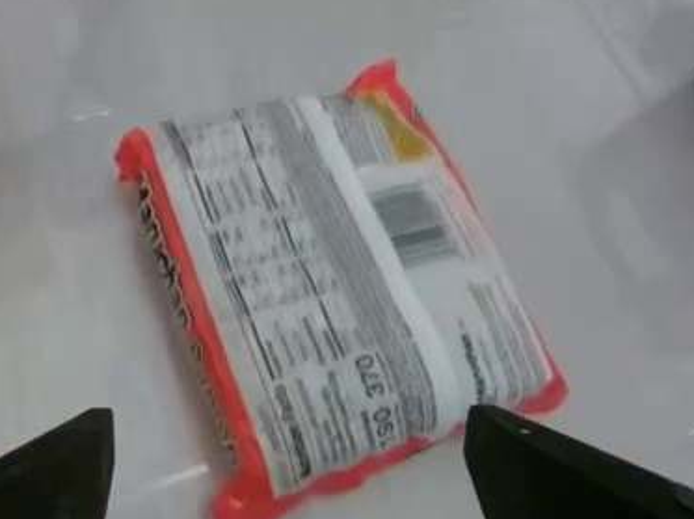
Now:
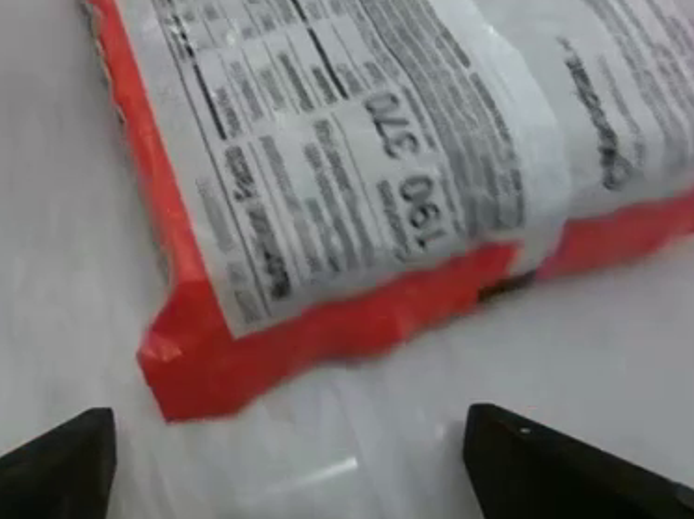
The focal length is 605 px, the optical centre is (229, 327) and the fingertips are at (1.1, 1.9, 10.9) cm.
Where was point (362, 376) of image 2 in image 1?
[331, 501]
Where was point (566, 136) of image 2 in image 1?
[459, 383]
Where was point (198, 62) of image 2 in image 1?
[252, 319]
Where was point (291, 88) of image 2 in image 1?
[311, 345]
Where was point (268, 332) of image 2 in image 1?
[294, 493]
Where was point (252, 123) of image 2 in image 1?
[289, 369]
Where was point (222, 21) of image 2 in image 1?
[264, 287]
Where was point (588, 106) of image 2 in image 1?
[471, 364]
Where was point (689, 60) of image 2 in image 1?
[521, 333]
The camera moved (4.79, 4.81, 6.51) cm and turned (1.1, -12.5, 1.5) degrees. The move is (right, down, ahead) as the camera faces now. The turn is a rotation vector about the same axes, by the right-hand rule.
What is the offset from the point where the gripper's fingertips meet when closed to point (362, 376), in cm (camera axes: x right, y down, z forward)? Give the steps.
Same point in image 1: (331, 501)
Lens distortion: small
Corrected for the turn = (331, 501) rotated by (-1.1, 12.5, -1.5) degrees = (481, 521)
Parallax in y = 521 - 376 = 145 px
Pixels from centre = 521 - 327 = 194 px
Depth = (focal length · move down - pixels from centre · move ahead) / parallax = (605 · 4.81 - 194 · 6.51) / 145 = (2910.05 - 1262.94) / 145 = 1647.11 / 145 = 11.4 cm
Right of the camera = (x - centre x) · depth / focal length = (362 - 229) · 11.4 / 605 = 2.5 cm
Down from the camera = (y - centre y) · depth / focal length = (376 - 327) · 11.4 / 605 = 0.9 cm
Offset = (right, down, depth) - fingertips = (2.5, 0.9, 11.4) - (1.1, 1.9, 10.9) = (1.4, -1.0, 0.5) cm
Would closing now pinch that exact spot? maybe
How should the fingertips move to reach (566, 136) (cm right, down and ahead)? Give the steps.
Same point in image 1: (459, 383)
Lens distortion: small
Corrected for the turn = (459, 383) rotated by (-1.1, 12.5, -1.5) degrees = (629, 394)
Parallax in y = 394 - 136 = 258 px
Pixels from centre = 394 - 327 = 67 px
Depth = (focal length · move down - pixels from centre · move ahead) / parallax = (605 · 4.81 - 67 · 6.51) / 258 = (2910.05 - 436.17) / 258 = 2473.88 / 258 = 9.6 cm
Right of the camera = (x - centre x) · depth / focal length = (566 - 229) · 9.6 / 605 = 5.3 cm
Down from the camera = (y - centre y) · depth / focal length = (136 - 327) · 9.6 / 605 = -3.0 cm
Offset = (right, down, depth) - fingertips = (5.3, -3.0, 9.6) - (1.1, 1.9, 10.9) = (4.2, -4.9, -1.3) cm
Would closing now pinch that exact spot? no
